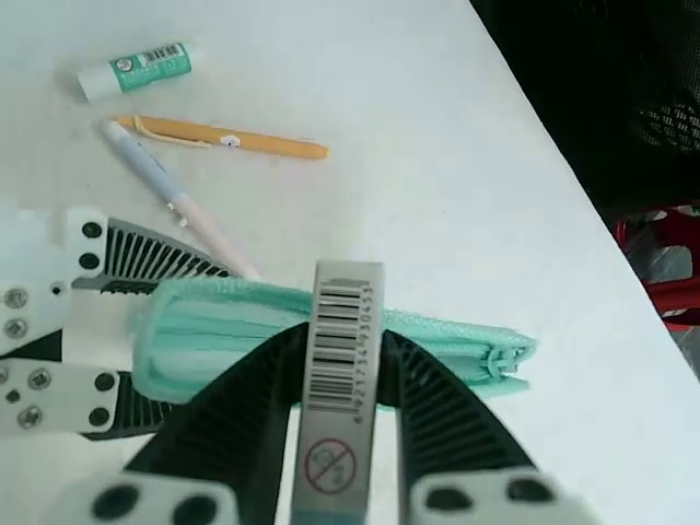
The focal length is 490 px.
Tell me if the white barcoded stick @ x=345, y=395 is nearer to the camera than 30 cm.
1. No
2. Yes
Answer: 2
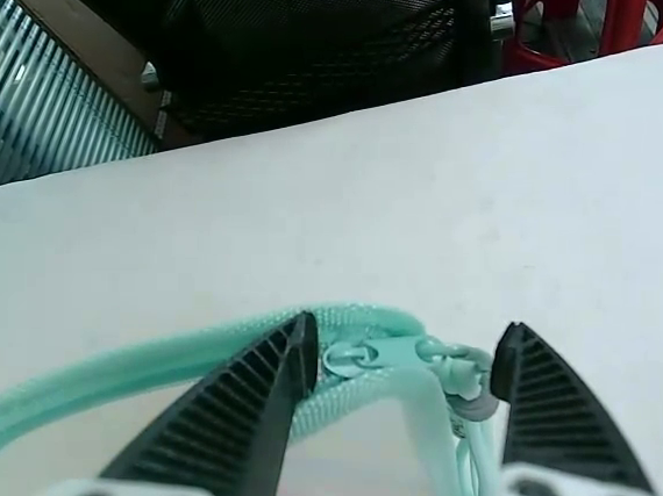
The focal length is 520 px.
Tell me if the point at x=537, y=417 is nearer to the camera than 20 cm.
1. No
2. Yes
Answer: 2
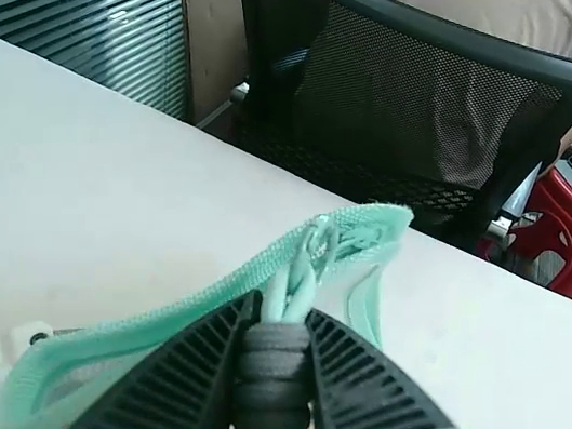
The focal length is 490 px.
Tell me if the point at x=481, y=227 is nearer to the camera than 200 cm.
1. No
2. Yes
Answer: 2
